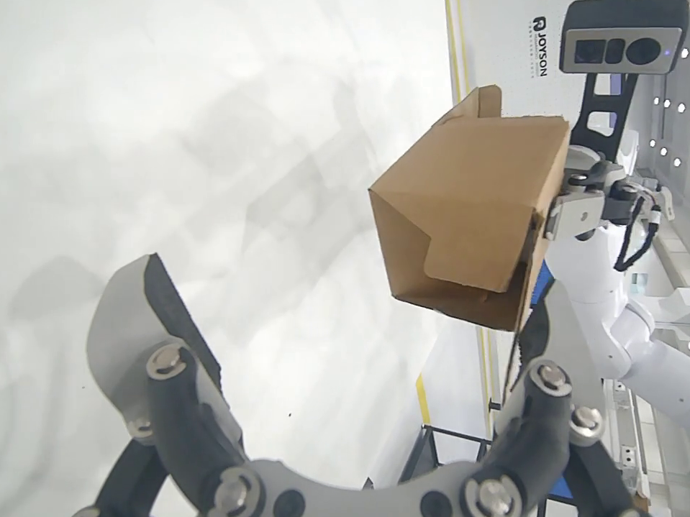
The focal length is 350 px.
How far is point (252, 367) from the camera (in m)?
0.244
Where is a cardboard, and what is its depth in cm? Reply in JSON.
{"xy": [462, 208], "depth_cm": 15.6}
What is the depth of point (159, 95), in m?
0.176
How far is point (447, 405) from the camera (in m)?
2.662
